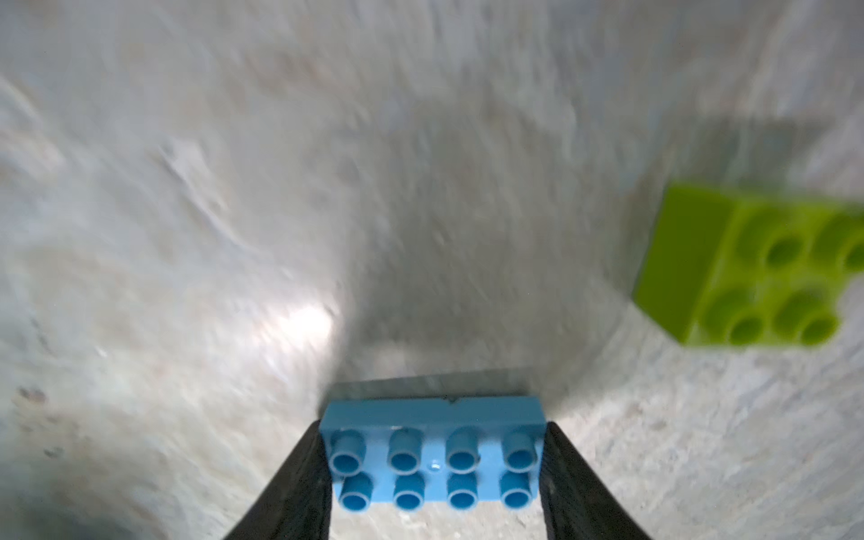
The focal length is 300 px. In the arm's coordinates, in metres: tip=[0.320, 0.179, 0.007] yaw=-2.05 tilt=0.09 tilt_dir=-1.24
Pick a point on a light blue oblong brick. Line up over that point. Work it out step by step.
Light blue oblong brick: at (432, 448)
Going straight down, the gripper lands at: (441, 439)
Offset right in the picture: about -0.004 m
Offset up in the picture: about 0.003 m
Picture right, in the arm's axes = (cos(yaw), sin(yaw)) = (cos(-2.05), sin(-2.05)) = (-0.461, -0.887)
Picture up, in the arm's axes = (-sin(yaw), cos(yaw)) = (0.887, -0.461)
Move = offset right * picture right + offset up * picture up = -0.004 * (-0.461, -0.887) + 0.003 * (0.887, -0.461) = (0.005, 0.002) m
New position = tip + move = (0.320, 0.179) + (0.005, 0.002) = (0.325, 0.181) m
Distance to move = sqrt(0.005^2 + 0.002^2) = 0.005 m
Lined up before the move (within 0.02 m)? 0.005 < 0.02, so yes
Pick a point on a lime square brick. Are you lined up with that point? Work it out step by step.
Lime square brick: at (747, 267)
Going straight down, the gripper lands at: (441, 439)
Offset right in the picture: about 0.063 m
Offset up in the picture: about 0.060 m
Picture right, in the arm's axes = (cos(yaw), sin(yaw)) = (cos(-2.05), sin(-2.05)) = (-0.461, -0.887)
Picture up, in the arm's axes = (-sin(yaw), cos(yaw)) = (0.887, -0.461)
Move = offset right * picture right + offset up * picture up = 0.063 * (-0.461, -0.887) + 0.060 * (0.887, -0.461) = (0.024, -0.084) m
New position = tip + move = (0.320, 0.179) + (0.024, -0.084) = (0.344, 0.095) m
Distance to move = sqrt(0.024^2 + (-0.084)^2) = 0.087 m
Lined up (within 0.02 m)? 0.087 >= 0.02, so no
